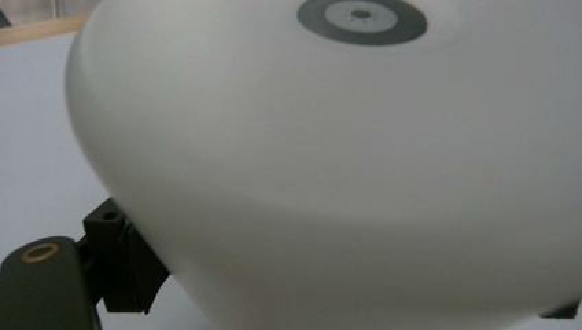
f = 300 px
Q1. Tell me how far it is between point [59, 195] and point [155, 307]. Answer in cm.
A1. 10cm.

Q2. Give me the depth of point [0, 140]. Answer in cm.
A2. 21cm.

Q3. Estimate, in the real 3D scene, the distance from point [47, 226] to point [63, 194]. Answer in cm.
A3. 2cm.

